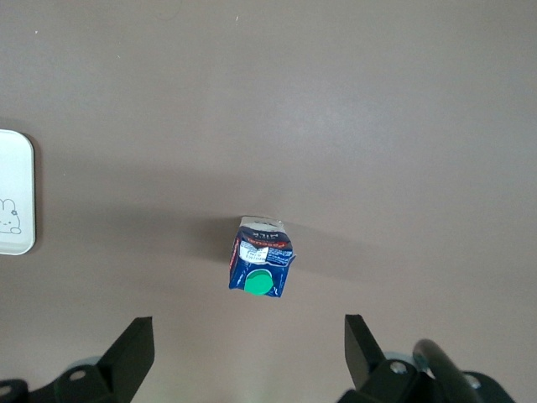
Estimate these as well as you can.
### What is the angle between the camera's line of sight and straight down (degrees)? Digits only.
10

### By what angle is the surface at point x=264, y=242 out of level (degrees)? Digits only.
89

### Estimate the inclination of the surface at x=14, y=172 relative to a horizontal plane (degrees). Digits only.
2

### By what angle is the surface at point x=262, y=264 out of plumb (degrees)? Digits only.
81

